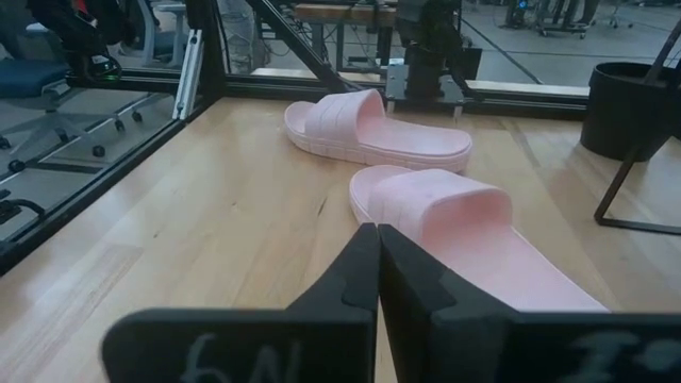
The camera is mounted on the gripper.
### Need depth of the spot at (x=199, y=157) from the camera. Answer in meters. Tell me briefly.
Around 0.421 m.

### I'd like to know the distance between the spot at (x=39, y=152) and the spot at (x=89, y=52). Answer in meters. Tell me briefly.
Straight line: 1.931 m.

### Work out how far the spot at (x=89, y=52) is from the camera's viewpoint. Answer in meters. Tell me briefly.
Its depth is about 0.586 m.

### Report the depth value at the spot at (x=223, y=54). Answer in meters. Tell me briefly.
0.570 m or so.

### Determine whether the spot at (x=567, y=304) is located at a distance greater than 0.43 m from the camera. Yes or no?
no

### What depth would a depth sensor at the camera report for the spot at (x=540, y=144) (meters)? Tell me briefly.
Roughly 0.473 m.

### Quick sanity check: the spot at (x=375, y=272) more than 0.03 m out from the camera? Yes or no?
yes

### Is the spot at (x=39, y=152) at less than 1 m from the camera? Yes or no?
no

